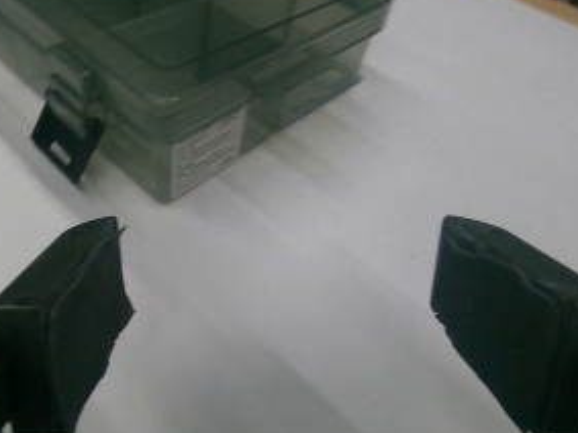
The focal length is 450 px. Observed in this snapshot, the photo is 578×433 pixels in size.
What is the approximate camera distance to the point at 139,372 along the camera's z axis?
12.1 centimetres

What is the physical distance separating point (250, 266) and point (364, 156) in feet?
0.263

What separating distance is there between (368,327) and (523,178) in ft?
0.382

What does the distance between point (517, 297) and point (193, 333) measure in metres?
0.090

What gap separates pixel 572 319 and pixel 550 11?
0.412 m

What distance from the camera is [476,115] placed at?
0.238 metres

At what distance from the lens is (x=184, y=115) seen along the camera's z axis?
13.0cm

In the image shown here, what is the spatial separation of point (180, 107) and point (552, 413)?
0.360 ft

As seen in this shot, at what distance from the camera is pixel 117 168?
0.539ft

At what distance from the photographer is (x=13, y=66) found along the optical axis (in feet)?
0.596

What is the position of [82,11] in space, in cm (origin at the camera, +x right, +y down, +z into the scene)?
(-7.1, -7.1, 14.5)

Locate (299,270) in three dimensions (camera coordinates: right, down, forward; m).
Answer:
(0.003, 0.019, 0.154)

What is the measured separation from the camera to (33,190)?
151 mm

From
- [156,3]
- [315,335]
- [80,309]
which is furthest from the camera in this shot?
[156,3]

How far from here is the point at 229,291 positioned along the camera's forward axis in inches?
5.65

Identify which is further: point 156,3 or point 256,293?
point 156,3

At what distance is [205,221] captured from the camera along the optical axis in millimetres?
158

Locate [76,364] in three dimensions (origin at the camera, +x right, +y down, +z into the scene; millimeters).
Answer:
(-34, 23, 67)

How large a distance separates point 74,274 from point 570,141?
0.817 ft

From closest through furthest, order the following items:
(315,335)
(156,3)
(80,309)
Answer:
(80,309)
(315,335)
(156,3)

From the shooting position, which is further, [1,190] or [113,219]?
[1,190]

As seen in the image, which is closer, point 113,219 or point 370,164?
point 113,219

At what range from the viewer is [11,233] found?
0.138 meters
